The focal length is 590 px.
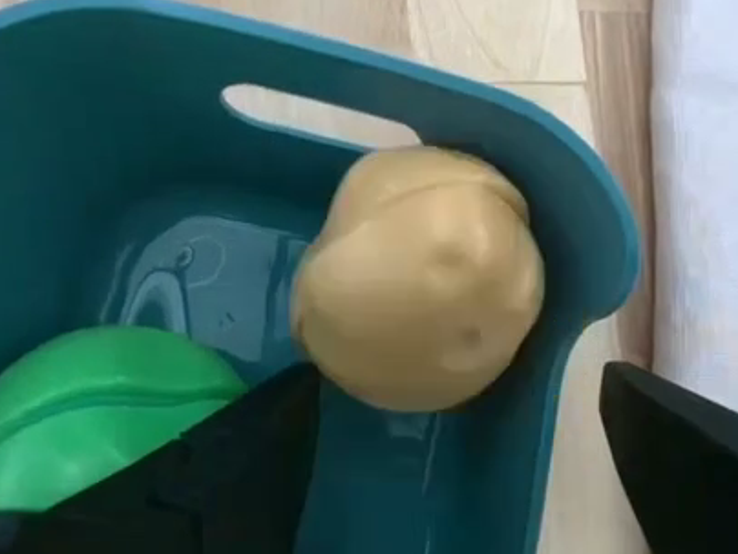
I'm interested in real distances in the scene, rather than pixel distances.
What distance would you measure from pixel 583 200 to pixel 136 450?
0.253 feet

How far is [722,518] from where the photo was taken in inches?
2.71

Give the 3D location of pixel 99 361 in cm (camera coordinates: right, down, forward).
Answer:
(-4.2, 1.3, 9.4)

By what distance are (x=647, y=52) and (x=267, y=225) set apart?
0.11 m

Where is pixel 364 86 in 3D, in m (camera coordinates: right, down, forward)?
(0.000, -0.028, 0.090)

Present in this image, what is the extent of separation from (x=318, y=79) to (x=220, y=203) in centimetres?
5.3

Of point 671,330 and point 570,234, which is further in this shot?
point 671,330

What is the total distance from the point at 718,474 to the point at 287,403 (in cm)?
5.9

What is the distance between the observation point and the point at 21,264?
0.11 metres

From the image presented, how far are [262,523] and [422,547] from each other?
6.4 centimetres

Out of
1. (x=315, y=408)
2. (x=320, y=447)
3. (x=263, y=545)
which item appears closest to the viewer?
(x=263, y=545)

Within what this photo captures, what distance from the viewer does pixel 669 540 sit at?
8.1 centimetres

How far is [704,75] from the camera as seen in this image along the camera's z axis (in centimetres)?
14.4

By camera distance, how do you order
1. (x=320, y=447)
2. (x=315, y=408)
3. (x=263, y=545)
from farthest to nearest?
(x=320, y=447), (x=315, y=408), (x=263, y=545)

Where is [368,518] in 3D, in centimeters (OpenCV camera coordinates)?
(0.0, 5.3, 12.9)

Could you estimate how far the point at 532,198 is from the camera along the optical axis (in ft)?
0.33

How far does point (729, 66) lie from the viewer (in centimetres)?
14.5

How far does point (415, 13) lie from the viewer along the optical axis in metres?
0.15

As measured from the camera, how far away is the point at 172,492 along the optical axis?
6.3 centimetres

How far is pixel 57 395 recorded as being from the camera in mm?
89

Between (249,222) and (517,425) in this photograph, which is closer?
(517,425)

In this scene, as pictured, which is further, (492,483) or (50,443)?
(492,483)
